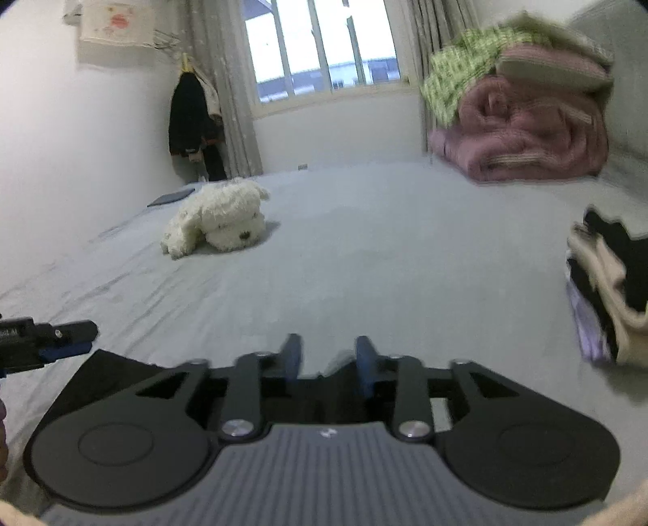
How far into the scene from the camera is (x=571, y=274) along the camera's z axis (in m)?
0.221

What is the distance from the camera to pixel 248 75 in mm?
2197

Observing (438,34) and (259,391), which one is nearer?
(259,391)

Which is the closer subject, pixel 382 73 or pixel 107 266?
pixel 107 266

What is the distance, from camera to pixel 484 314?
0.254m

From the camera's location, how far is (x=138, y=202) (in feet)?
6.166

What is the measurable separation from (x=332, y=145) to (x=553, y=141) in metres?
1.911

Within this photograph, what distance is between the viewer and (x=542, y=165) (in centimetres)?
63.1

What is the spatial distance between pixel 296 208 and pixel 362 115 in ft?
5.968

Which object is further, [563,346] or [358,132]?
[358,132]

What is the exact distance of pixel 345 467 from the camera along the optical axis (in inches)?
1.76

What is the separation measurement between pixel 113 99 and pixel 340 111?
5.852 ft

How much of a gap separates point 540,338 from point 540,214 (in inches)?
13.55

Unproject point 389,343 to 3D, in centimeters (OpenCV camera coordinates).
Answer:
(5.2, 6.3, 24.8)

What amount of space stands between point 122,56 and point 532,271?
271.1cm

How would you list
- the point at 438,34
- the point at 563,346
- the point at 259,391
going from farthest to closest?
the point at 438,34 → the point at 563,346 → the point at 259,391

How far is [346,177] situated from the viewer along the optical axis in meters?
0.996

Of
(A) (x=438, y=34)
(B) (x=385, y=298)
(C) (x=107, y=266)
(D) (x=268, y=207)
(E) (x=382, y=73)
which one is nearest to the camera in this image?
(B) (x=385, y=298)

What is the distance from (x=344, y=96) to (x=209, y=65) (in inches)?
47.45

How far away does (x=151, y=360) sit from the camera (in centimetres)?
26.7

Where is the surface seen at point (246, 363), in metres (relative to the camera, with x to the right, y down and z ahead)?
(-0.025, 0.030, 0.089)

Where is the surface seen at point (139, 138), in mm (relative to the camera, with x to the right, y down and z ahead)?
(-1438, -999, 1829)

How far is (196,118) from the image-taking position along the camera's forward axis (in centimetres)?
206.1
